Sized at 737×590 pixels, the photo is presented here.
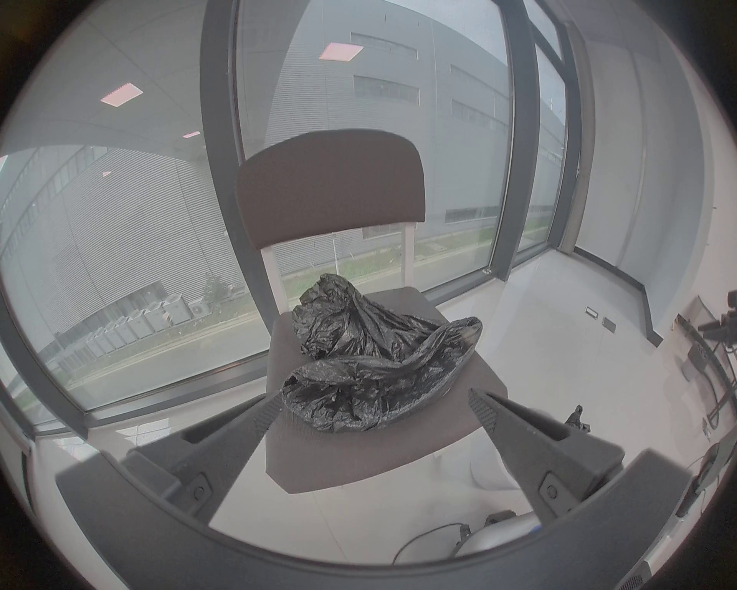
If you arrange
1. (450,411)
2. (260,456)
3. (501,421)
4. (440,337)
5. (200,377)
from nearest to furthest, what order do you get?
1. (501,421)
2. (450,411)
3. (440,337)
4. (260,456)
5. (200,377)

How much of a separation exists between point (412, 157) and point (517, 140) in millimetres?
1130

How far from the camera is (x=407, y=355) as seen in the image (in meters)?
0.307

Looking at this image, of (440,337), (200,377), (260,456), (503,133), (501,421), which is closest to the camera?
(501,421)

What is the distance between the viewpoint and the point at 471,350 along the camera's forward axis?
29.9 cm

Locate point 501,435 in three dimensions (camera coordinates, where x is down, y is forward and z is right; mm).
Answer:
(57, 62, 54)

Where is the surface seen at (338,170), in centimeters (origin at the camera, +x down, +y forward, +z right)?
(-23.6, 33.3, -5.9)

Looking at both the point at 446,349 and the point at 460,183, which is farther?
the point at 460,183

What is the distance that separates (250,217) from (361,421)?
37.8cm

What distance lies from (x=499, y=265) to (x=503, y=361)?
0.808 meters

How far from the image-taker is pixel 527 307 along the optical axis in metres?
1.051

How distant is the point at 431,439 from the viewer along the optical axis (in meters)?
0.223

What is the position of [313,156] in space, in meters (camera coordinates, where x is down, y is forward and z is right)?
(-0.253, 0.307, -0.102)

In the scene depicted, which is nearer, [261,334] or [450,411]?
[450,411]

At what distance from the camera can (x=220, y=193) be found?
0.327 m

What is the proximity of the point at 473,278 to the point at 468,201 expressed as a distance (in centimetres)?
50.9

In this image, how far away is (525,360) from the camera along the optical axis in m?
0.750

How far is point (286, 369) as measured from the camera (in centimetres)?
31.0

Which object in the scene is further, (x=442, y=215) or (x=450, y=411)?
(x=442, y=215)

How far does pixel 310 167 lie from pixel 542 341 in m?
1.225

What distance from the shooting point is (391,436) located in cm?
22.4

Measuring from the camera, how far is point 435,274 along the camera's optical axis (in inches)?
42.87

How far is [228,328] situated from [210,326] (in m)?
0.071
